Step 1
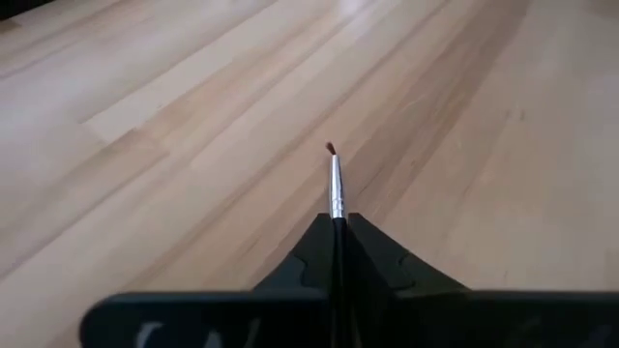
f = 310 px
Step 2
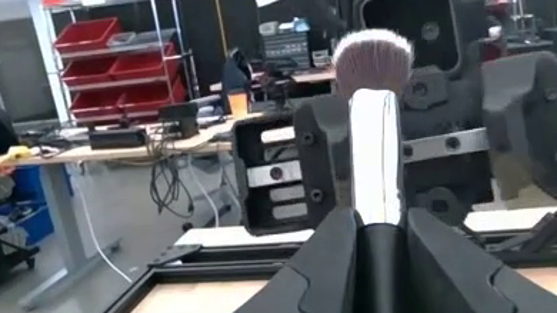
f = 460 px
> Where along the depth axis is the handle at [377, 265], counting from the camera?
0.093m
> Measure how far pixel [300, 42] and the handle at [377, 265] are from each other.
4.542m
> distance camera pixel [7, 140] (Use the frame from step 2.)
2.429m
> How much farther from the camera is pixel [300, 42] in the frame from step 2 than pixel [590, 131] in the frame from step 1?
4.391m
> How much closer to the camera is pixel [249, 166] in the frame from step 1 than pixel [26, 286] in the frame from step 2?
2.672m
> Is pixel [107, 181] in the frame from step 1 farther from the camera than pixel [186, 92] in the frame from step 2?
No
